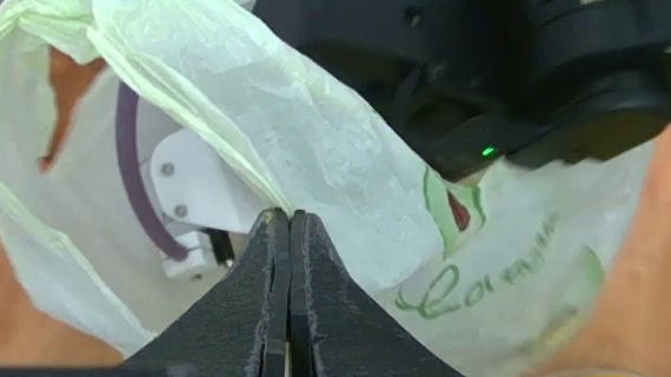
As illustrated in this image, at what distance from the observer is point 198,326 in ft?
0.298

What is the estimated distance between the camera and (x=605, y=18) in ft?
0.762

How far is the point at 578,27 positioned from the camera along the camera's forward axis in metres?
0.234

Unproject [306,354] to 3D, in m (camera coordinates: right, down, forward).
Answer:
(-0.003, 0.018, 0.086)

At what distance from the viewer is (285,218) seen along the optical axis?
0.150 meters

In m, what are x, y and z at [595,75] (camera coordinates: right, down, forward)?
(0.080, -0.035, 0.238)

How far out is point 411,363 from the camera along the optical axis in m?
0.083

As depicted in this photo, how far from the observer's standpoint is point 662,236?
1.856 ft

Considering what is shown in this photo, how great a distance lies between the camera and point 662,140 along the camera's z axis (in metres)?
0.595

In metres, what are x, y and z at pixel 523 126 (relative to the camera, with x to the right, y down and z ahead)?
(0.063, -0.021, 0.259)

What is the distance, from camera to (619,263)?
21.93 inches

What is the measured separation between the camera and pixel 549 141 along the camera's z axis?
0.261m
